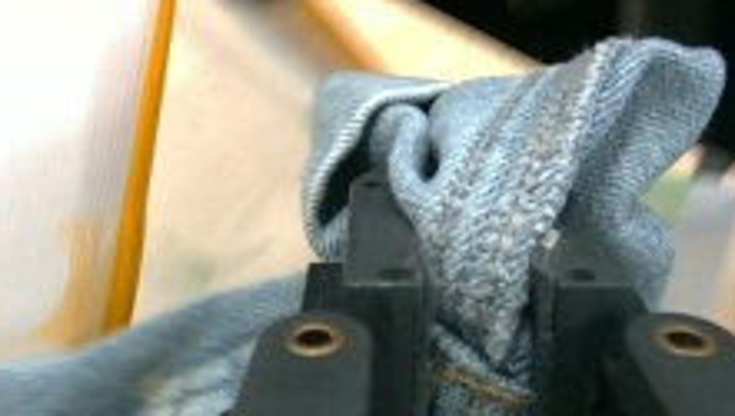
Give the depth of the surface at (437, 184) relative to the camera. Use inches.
It's about 4 inches away.
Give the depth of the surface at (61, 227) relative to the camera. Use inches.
It's about 14 inches away.
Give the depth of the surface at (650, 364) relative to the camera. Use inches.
It's about 3 inches away.
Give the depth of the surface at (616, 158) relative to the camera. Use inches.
It's about 4 inches away.
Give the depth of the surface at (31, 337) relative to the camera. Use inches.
It's about 12 inches away.
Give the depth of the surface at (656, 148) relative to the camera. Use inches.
It's about 4 inches away.
